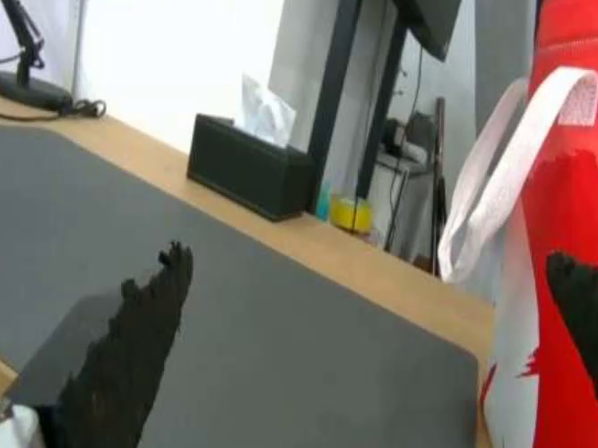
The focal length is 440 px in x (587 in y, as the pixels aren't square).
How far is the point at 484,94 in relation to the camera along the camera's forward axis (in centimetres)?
189.1

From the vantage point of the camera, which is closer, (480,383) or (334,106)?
(480,383)

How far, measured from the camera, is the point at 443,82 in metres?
2.781

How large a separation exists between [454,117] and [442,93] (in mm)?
141

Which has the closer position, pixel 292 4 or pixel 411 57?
pixel 292 4

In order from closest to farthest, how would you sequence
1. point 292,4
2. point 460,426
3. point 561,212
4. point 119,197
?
point 561,212
point 460,426
point 119,197
point 292,4

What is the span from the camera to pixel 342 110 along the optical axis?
1.257 metres

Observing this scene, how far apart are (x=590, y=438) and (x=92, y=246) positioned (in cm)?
51.5

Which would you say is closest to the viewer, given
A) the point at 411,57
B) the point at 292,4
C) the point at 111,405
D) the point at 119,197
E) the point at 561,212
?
the point at 111,405

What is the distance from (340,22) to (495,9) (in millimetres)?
1015

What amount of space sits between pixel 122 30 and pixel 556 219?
1093 millimetres

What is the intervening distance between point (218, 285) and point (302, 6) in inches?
25.15

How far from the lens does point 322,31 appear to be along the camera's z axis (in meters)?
1.103

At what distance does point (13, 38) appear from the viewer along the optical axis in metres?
1.217

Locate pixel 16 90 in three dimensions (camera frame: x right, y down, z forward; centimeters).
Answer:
(-58.2, -20.7, 96.3)

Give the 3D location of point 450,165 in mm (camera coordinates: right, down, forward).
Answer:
(1007, -292, 2807)

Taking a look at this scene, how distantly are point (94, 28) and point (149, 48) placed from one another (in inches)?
6.99

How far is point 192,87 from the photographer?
1.043m

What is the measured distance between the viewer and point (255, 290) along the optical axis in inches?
22.02

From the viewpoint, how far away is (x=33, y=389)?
0.268 feet

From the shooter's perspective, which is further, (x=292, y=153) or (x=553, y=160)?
(x=292, y=153)

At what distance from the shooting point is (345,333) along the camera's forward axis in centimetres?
53.1

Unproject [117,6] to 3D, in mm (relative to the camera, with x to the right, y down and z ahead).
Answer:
(-435, -393, 1113)
